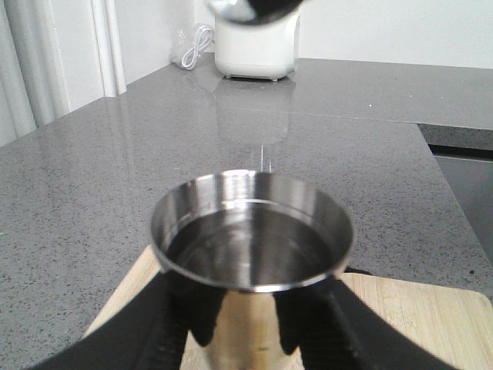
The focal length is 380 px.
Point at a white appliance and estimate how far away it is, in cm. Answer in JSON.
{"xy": [259, 52], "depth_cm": 92.1}
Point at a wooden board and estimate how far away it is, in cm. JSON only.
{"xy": [447, 320], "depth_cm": 27.2}
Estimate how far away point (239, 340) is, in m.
0.078
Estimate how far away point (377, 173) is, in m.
0.521
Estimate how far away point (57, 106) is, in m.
0.687
